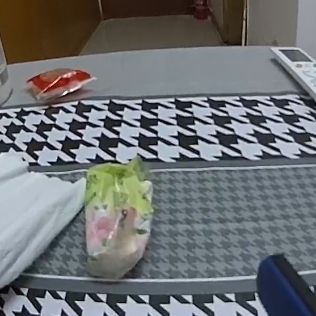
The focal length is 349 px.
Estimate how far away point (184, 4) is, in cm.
354.5
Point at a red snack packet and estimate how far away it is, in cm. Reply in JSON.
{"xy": [58, 82], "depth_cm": 39.4}
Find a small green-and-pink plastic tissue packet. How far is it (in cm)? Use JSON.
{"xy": [117, 224], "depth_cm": 19.6}
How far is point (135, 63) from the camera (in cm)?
47.4
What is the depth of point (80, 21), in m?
2.924
